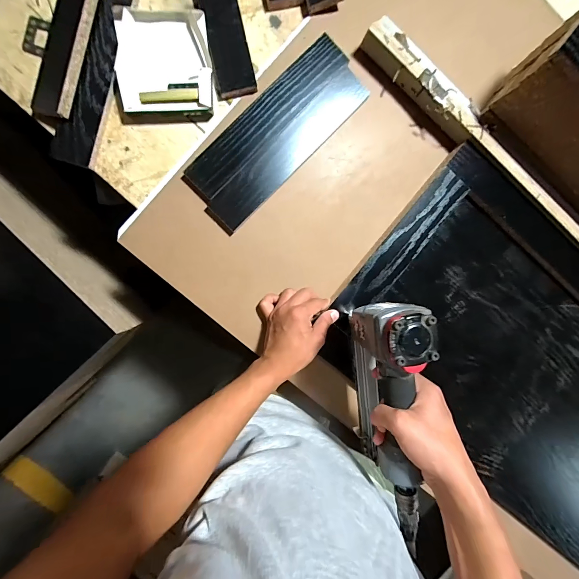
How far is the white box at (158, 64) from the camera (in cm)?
44.8
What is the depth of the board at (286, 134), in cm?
47.6
